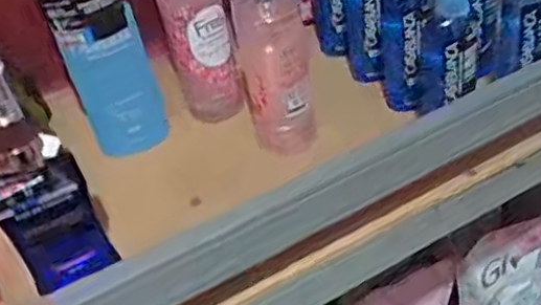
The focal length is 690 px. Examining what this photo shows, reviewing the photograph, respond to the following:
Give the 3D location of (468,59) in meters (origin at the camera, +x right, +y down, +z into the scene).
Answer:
(0.139, -0.066, 0.468)

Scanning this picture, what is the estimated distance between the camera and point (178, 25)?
51.5 centimetres

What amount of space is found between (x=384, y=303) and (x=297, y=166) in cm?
26.6

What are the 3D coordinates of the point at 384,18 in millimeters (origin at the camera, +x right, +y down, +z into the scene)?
(88, -103, 521)

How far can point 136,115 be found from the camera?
1.787 ft

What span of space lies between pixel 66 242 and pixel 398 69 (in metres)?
0.265

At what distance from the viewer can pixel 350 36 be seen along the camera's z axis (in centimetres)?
58.0

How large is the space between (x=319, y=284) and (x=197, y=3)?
0.784ft

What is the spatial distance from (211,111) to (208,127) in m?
0.015

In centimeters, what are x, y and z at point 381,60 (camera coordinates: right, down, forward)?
(8.9, -7.4, 54.7)

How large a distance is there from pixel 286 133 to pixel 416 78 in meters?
0.113

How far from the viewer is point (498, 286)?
2.526 ft

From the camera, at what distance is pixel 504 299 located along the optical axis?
770mm

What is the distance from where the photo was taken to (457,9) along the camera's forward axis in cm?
44.8

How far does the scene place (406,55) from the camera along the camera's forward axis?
1.684ft

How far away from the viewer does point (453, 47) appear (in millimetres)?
457

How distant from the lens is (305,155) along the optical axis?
551 mm
